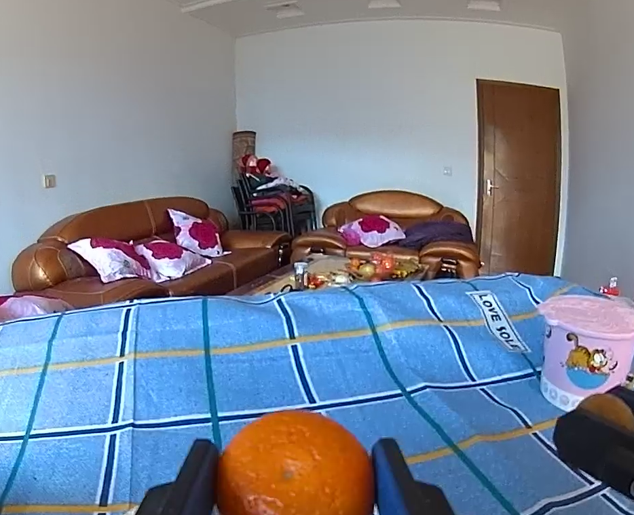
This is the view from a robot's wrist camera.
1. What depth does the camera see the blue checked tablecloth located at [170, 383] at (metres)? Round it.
approx. 0.31 m
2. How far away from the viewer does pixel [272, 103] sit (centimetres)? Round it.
approx. 443 cm
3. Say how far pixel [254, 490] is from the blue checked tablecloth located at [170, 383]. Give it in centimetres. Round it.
approx. 25 cm
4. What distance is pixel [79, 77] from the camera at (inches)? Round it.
approx. 97 in
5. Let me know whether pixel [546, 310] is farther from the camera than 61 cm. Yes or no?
no
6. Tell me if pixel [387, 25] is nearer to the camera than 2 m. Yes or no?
no
